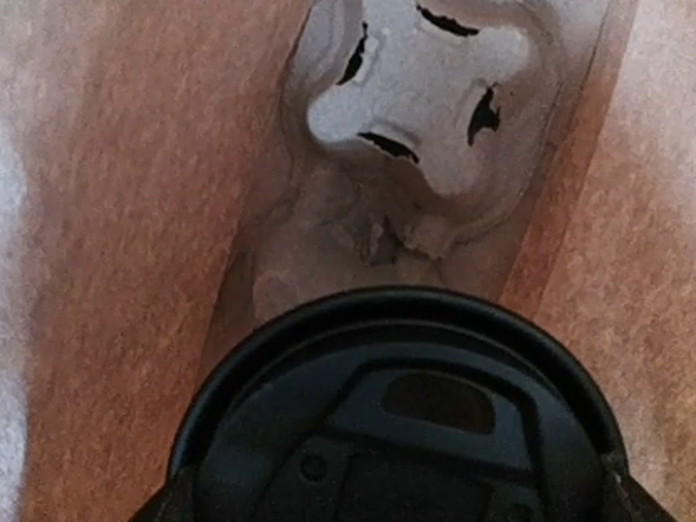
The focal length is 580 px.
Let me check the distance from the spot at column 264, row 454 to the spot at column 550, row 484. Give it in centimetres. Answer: Close to 4.3 cm.
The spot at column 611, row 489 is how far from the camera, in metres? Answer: About 0.076 m.
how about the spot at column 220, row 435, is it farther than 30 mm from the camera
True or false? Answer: True.
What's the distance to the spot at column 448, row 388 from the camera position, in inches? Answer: Looks like 3.4 in.
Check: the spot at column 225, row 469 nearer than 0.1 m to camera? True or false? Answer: True.
